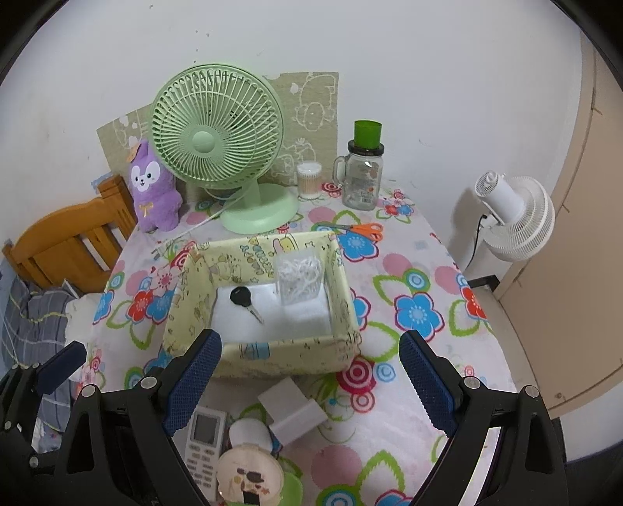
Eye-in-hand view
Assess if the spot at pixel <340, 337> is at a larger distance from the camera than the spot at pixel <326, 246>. no
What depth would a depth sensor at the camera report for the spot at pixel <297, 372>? 256 millimetres
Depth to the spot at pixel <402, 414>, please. 234 millimetres
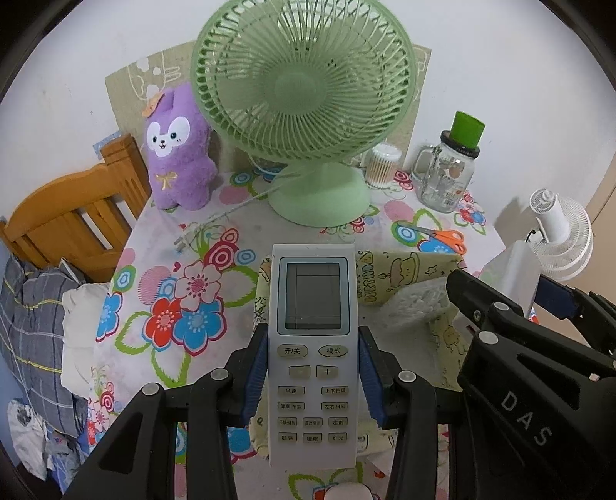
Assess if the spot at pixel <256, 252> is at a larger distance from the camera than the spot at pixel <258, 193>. no
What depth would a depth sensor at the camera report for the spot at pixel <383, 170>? 385 millimetres
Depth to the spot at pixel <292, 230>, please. 347 millimetres
